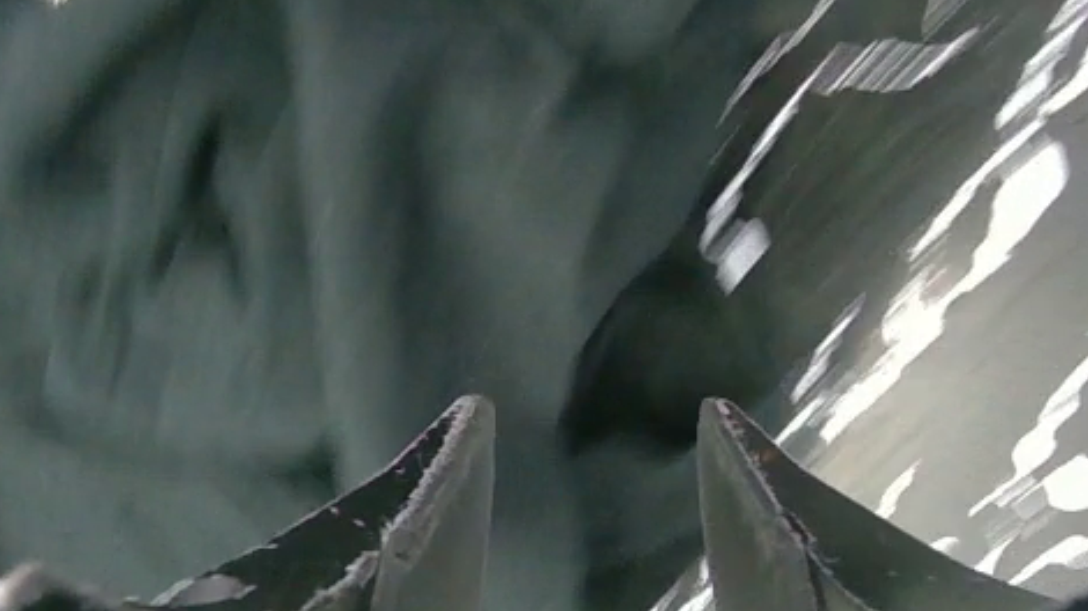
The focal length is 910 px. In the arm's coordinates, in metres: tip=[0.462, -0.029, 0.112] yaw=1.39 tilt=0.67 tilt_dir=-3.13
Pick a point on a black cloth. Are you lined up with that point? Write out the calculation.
Black cloth: at (165, 385)
Spot straight below the gripper: (652, 294)
Offset right in the image ≈ -0.115 m
Offset up in the image ≈ -0.016 m
Image right, in the arm's axes = (cos(yaw), sin(yaw)) = (cos(1.39), sin(1.39)) = (0.180, 0.984)
Image up, in the arm's axes = (-sin(yaw), cos(yaw)) = (-0.984, 0.180)
Move = offset right × image right + offset up × image up = -0.115 × (0.180, 0.984) + (-0.016) × (-0.984, 0.180) = (-0.005, -0.116) m
New position = tip + move = (0.462, -0.029) + (-0.005, -0.116) = (0.457, -0.145) m
Length of the move = √((-0.005)² + (-0.116)²) = 0.116 m
Lined up (within 0.02 m)? 0.116 ≥ 0.02, so no
